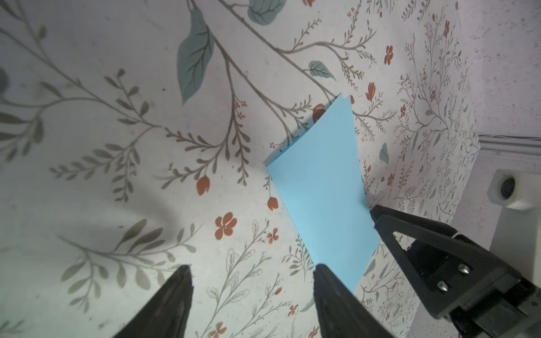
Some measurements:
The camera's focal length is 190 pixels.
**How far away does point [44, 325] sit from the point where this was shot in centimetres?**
8.3

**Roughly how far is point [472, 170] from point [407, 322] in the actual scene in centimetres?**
45.8

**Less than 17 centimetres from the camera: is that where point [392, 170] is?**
no

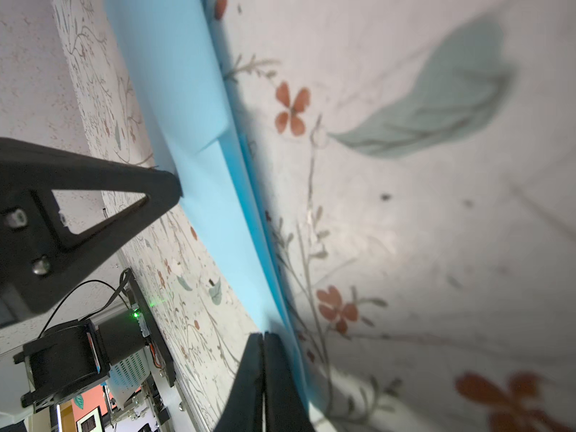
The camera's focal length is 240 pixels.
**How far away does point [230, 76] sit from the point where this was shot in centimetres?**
7.2

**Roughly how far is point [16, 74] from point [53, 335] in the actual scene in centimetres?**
40.7

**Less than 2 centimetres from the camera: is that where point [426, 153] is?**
no

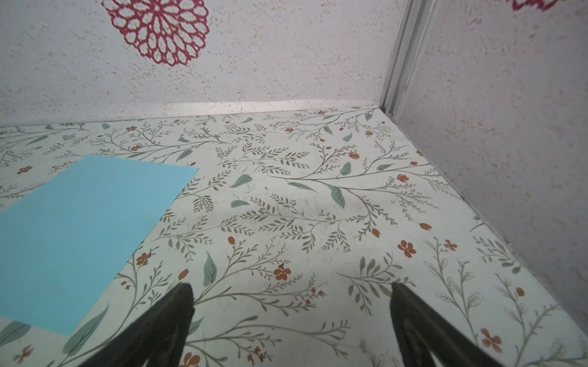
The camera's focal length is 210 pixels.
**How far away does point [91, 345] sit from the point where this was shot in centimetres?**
15.5

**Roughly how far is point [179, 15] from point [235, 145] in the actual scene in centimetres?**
24.3

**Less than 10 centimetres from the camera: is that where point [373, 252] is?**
no

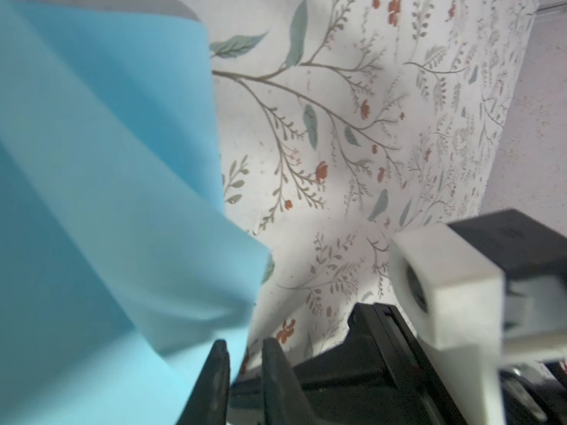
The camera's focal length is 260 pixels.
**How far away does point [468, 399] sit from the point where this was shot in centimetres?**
11.5

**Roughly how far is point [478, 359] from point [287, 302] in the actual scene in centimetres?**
8.8

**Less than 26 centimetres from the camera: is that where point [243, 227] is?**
yes

